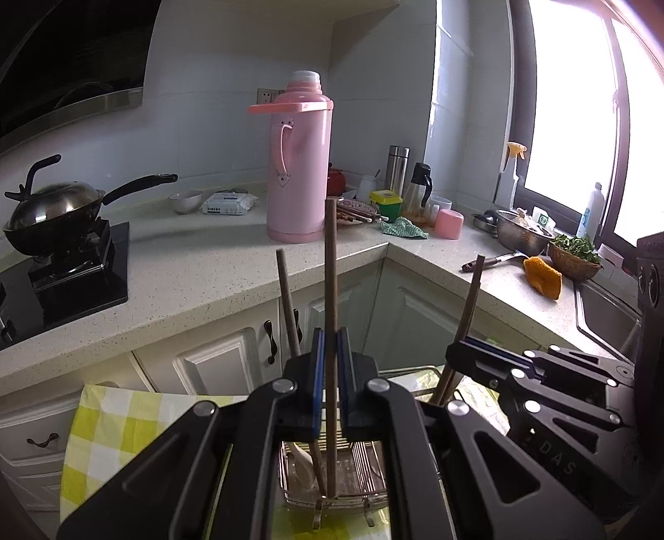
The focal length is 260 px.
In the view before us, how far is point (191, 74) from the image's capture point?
554mm

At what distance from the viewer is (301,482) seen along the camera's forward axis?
19.1 centimetres

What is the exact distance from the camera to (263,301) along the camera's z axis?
0.421 m

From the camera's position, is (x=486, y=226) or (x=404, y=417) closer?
(x=404, y=417)

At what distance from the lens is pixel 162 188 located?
696 mm

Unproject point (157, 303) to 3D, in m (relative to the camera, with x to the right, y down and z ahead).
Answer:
(-0.266, 0.047, 0.325)

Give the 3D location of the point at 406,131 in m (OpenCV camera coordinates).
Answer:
(0.244, -0.454, 0.705)

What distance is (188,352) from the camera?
389 mm

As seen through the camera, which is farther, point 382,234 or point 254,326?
point 382,234

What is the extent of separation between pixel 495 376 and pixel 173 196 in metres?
0.858

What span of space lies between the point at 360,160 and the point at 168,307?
0.810m

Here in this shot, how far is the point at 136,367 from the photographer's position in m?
0.317

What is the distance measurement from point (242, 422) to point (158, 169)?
89.5 cm

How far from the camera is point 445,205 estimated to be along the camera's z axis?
0.704 meters

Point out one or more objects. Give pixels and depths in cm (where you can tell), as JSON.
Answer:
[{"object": "metal utensil basket", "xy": [365, 470], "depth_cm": 21.4}, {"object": "yellow checked cloth", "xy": [108, 432]}, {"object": "brown chopstick", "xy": [331, 290], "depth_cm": 12.1}, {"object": "wok", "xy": [54, 212]}, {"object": "pink thermos", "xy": [299, 166], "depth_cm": 46.6}, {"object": "L-shaped counter", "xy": [199, 270], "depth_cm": 42.1}]

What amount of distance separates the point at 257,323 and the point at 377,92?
836mm

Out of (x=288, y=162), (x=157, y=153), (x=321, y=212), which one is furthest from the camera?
(x=157, y=153)

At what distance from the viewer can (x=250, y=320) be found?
45.5 cm
